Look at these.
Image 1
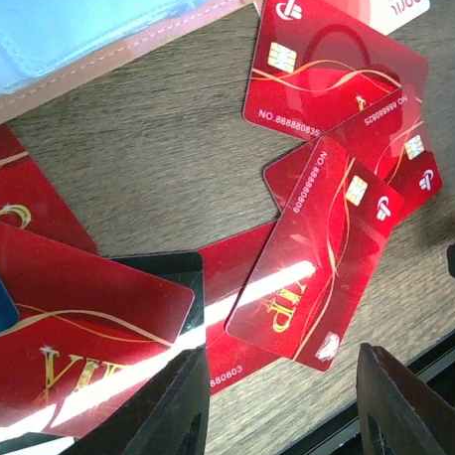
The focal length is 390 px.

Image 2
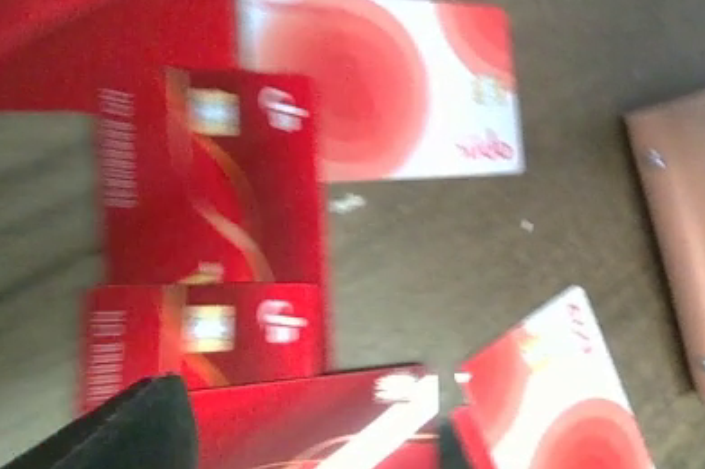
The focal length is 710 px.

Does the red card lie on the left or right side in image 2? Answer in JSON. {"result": "left"}
